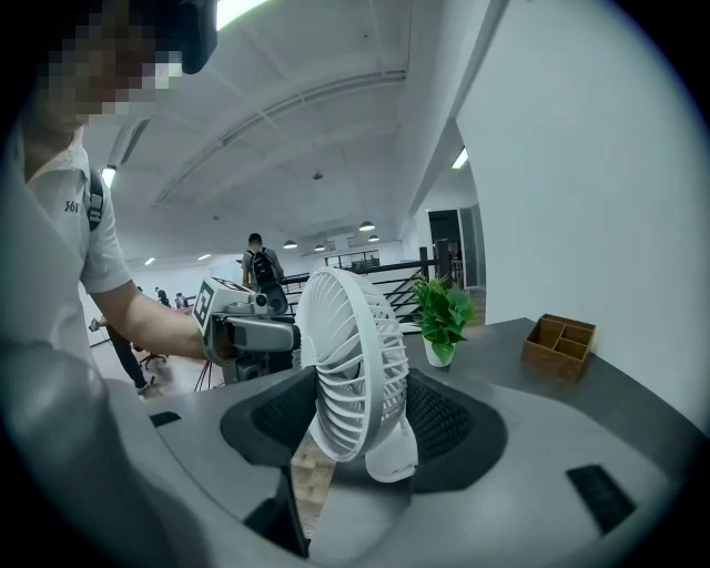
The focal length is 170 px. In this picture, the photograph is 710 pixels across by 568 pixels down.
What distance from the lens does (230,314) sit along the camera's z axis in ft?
0.550

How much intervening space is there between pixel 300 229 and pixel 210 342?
6.056m

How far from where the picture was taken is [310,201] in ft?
15.518

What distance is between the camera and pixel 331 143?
2704 millimetres

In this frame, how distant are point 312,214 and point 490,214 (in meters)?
5.396

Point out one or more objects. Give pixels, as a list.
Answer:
- wooden floor (315, 476)

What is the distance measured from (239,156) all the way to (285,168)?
1.051m

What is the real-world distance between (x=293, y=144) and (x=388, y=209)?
3.409 meters

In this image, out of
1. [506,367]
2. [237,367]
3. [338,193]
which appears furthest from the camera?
[338,193]

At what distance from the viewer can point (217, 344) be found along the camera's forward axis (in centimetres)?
15.9

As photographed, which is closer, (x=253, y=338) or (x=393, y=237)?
(x=253, y=338)

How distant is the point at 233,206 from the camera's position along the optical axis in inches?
157.73

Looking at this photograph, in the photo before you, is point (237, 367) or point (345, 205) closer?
point (237, 367)

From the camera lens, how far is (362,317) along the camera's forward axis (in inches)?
3.13

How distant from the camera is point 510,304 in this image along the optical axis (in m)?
0.766

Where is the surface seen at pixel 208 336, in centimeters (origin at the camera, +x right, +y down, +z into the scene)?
(-17.9, 5.9, 15.7)

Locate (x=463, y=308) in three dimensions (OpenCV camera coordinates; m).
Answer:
(0.289, 0.060, 0.414)

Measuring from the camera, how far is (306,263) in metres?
5.757
